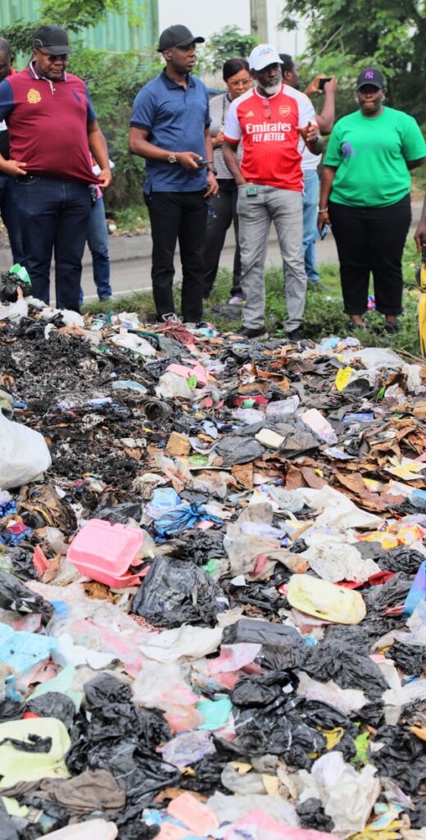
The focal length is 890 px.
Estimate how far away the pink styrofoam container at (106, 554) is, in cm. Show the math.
Endpoints: (66, 554), (139, 554)
True span: about 28.0 cm
Apparent span = 139 - 66 = 73 px
Distance from the camera = focal length * true span / apparent span = 890 * 28.0 / 73 = 341.4 cm
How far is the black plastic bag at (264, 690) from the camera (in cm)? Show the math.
Endpoints: (230, 695), (297, 684)
True span: about 20.8 cm
Apparent span = sqrt((297 - 230)^2 + (695 - 684)^2) = 68 px
Distance from the camera = focal length * true span / apparent span = 890 * 20.8 / 68 = 272.2 cm
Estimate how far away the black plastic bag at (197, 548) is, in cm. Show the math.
Endpoints: (169, 554), (225, 552)
True span: about 22.8 cm
Apparent span = sqrt((225 - 169)^2 + (554 - 552)^2) = 56 px
Distance from the camera = focal length * true span / apparent span = 890 * 22.8 / 56 = 362.4 cm
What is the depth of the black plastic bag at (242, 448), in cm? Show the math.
Endpoints: (216, 453), (260, 445)
True span: about 23.4 cm
Apparent span = sqrt((260 - 216)^2 + (453 - 445)^2) = 45 px
Distance from the camera = focal length * true span / apparent span = 890 * 23.4 / 45 = 462.8 cm
